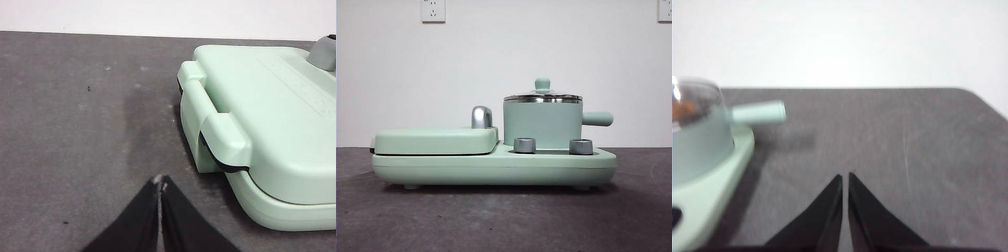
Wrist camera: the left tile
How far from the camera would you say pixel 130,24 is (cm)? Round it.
approximately 68 cm
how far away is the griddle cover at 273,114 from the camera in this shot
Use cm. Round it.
approximately 25 cm
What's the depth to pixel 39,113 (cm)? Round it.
approximately 38 cm
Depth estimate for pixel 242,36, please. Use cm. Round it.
approximately 74 cm
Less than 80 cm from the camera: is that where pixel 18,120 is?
yes
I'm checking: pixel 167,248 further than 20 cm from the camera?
no
